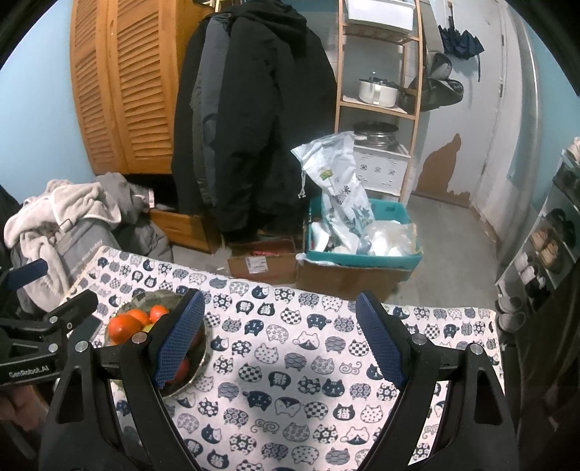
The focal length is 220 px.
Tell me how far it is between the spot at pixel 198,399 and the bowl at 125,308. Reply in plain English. The direct distance between the spot at pixel 198,399 and the bowl at 125,308 works out to 25.6 cm.
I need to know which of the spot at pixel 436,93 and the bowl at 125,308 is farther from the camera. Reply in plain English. Of the two, the spot at pixel 436,93 and the bowl at 125,308, the farther is the spot at pixel 436,93.
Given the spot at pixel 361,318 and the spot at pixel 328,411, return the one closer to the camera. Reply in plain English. Comparing the spot at pixel 361,318 with the spot at pixel 328,411, the nearer to the camera is the spot at pixel 361,318.
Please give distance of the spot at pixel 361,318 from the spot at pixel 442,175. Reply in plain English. The spot at pixel 361,318 and the spot at pixel 442,175 sit about 179.9 cm from each other.
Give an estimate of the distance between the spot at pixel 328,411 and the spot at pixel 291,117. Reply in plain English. Measured point to point, the spot at pixel 328,411 and the spot at pixel 291,117 are 68.4 cm apart.
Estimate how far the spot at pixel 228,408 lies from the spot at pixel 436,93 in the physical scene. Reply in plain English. As the crow flies, the spot at pixel 436,93 to the spot at pixel 228,408 is 105.0 cm.
